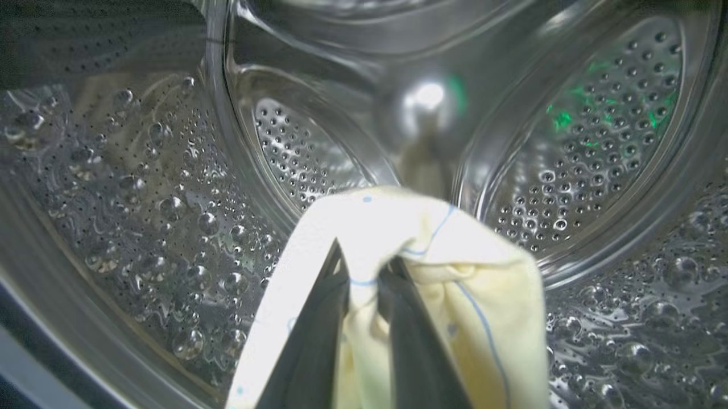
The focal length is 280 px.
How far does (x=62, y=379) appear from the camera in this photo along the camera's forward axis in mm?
109

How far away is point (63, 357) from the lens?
0.367ft

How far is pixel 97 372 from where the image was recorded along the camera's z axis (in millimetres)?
120

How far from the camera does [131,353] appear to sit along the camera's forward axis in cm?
13.7

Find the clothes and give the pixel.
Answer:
(443, 245)

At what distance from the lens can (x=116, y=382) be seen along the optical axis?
0.124m

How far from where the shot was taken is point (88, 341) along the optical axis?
4.79 inches

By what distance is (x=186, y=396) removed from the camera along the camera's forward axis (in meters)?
0.147

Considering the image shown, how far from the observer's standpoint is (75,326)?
119 millimetres
